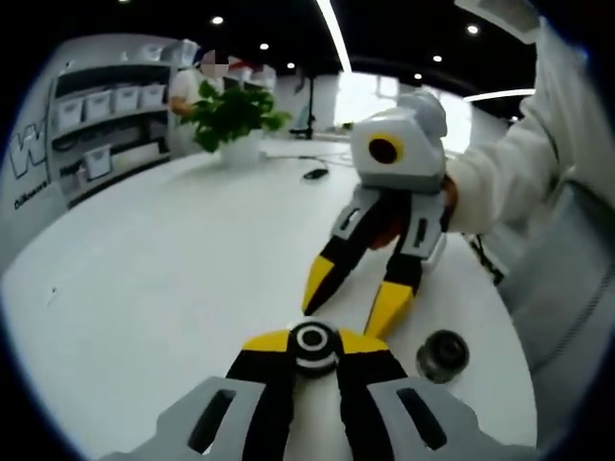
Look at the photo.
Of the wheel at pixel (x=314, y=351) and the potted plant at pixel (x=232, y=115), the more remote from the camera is the potted plant.
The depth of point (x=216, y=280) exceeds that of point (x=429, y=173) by 5.4cm.
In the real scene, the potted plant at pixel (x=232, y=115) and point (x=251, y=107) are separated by 6.3cm, point to point.
